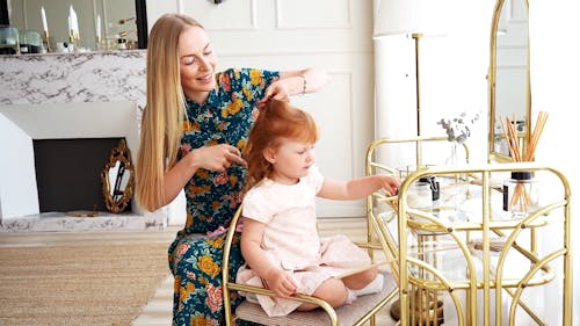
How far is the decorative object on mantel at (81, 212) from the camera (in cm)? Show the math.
Opposite edges: (66, 215), (96, 207)
Actual size ≈ 24.2 cm
Size in the image = √((96 - 66)² + (215 - 207)²) = 31 px
Focal length ≈ 640 px
Distance from the camera = focal length × actual size / size in the image = 640 × 24.2 / 31 = 499.6 cm
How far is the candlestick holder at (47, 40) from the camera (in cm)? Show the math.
Opposite edges: (43, 30), (50, 52)
Actual size ≈ 16.6 cm
Size in the image = √((50 - 43)² + (52 - 30)²) = 23 px
Distance from the camera = focal length × actual size / size in the image = 640 × 16.6 / 23 = 461.9 cm
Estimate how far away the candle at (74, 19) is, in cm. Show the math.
Opposite edges: (72, 4), (74, 34)
Actual size ≈ 21.7 cm
Size in the image = √((74 - 72)² + (34 - 4)²) = 30 px
Distance from the camera = focal length × actual size / size in the image = 640 × 21.7 / 30 = 462.9 cm
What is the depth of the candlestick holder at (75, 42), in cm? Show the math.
Opposite edges: (73, 30), (75, 51)
Actual size ≈ 16.1 cm
Size in the image = √((75 - 73)² + (51 - 30)²) = 21 px
Distance from the camera = focal length × actual size / size in the image = 640 × 16.1 / 21 = 490.7 cm
